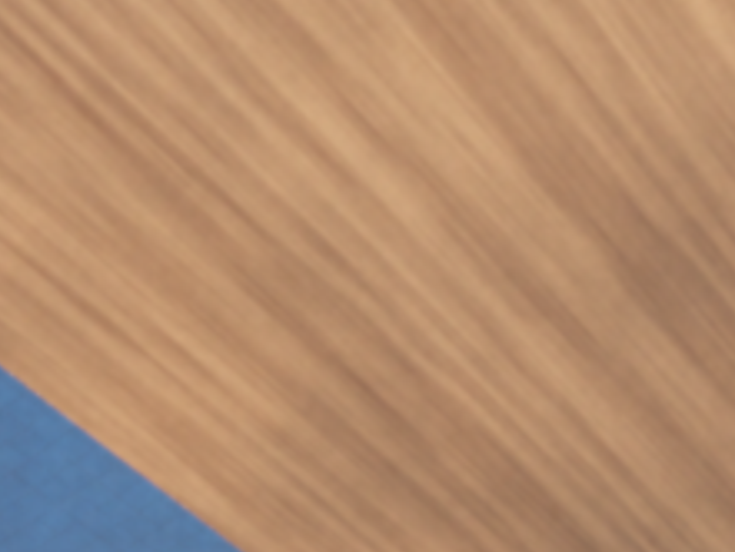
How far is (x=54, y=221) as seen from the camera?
294mm

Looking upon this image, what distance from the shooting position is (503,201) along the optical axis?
0.288 meters

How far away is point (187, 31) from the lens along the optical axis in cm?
26.2

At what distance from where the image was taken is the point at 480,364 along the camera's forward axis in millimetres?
319

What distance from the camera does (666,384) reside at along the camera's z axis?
1.057 ft

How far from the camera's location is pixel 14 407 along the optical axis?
1.539 metres
